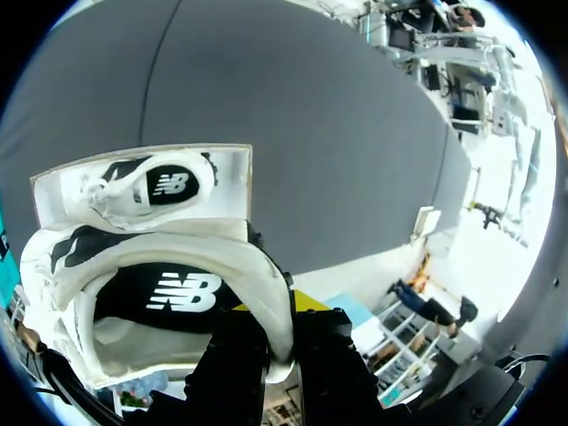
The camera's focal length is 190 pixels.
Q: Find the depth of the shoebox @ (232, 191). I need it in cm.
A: 25.2 centimetres
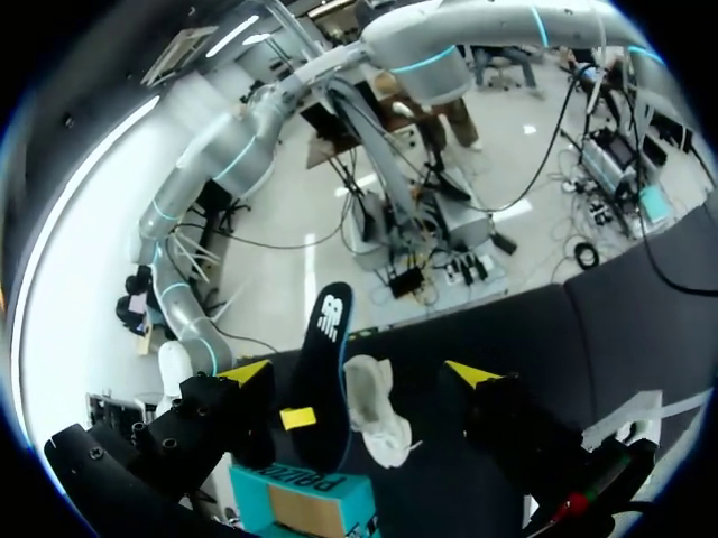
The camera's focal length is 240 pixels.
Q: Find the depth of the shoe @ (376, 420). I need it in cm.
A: 41.3 centimetres
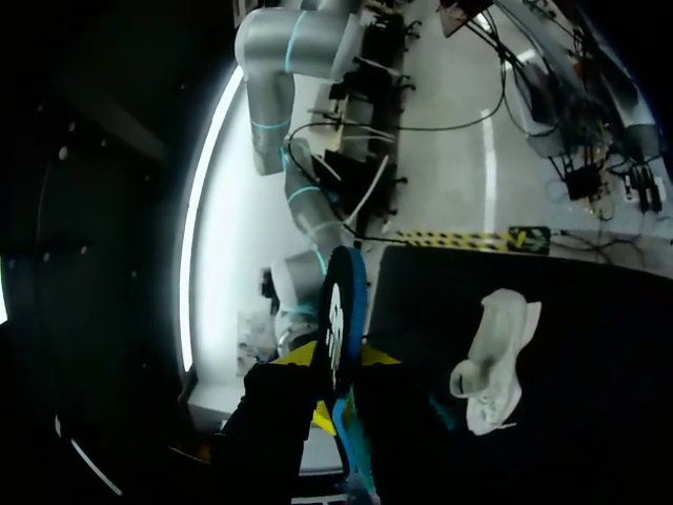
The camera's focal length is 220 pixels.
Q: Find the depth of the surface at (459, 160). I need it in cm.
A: 147.2 centimetres
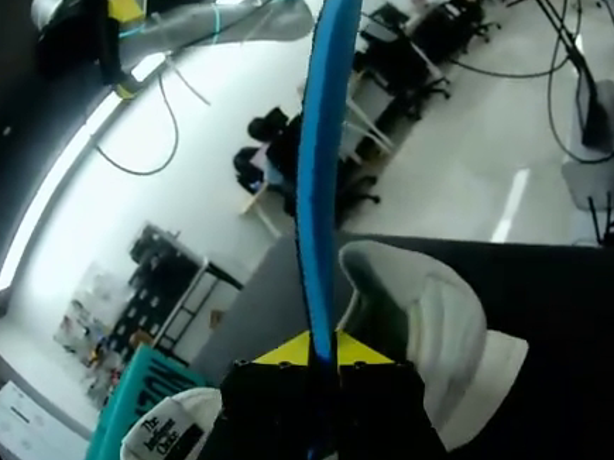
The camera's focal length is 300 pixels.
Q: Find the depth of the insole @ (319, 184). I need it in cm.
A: 7.9 centimetres
